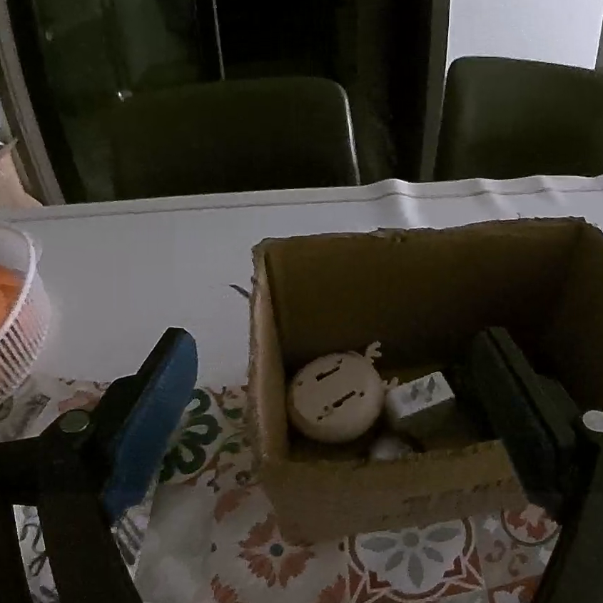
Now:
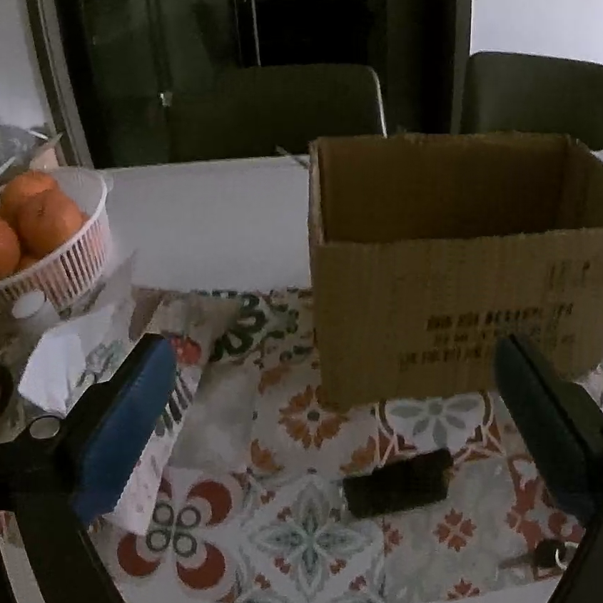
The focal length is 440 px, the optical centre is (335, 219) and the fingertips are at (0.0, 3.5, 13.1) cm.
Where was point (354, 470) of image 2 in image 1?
out of view
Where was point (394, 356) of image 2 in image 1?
[362, 520]
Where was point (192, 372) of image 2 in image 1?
[140, 509]
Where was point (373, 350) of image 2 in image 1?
[338, 518]
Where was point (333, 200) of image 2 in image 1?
[287, 312]
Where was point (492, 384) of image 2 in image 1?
[477, 512]
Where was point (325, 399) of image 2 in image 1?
[287, 533]
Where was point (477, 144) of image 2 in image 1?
[465, 236]
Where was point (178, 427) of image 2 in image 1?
[133, 569]
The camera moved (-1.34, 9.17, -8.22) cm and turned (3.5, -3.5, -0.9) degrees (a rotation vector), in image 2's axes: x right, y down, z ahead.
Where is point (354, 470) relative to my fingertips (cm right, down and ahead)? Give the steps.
Same point in image 1: out of view, so can't triangulate
Depth by eye ~ 26.6 cm
Right of the camera ~ 1.3 cm
Down from the camera ~ 17.2 cm
From the fingertips = (right, down, depth) - fingertips = (1.3, 17.2, 26.6) - (0.0, 3.5, 13.1) = (1.3, 13.7, 13.5) cm
Between the fingers? no
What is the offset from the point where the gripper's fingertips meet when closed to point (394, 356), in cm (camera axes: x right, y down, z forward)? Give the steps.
Same point in image 1: (362, 520)
Lens distortion: too large to triangulate
Depth by eye ~ 27.6 cm
Right of the camera ~ 3.9 cm
Down from the camera ~ 9.0 cm
From the fingertips = (right, down, depth) - fingertips = (3.9, 9.0, 27.6) - (0.0, 3.5, 13.1) = (3.9, 5.5, 14.5) cm
Between the fingers? no
